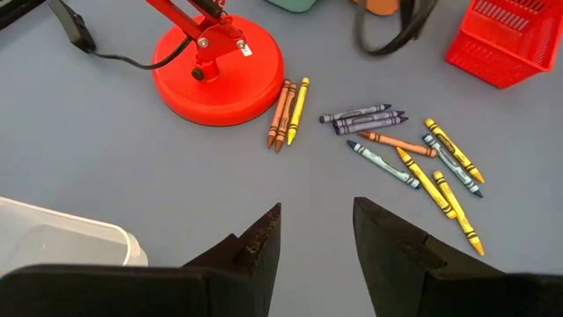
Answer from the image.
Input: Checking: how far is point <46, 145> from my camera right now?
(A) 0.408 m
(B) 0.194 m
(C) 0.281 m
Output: (C)
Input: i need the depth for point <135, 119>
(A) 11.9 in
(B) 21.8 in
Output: (A)
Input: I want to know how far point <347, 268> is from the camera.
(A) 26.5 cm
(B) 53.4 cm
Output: (A)
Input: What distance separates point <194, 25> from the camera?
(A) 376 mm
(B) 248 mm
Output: (B)
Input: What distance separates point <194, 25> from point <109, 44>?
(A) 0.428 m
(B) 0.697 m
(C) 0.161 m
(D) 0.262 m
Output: (C)
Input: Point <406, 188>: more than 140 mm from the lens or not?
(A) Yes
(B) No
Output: (A)
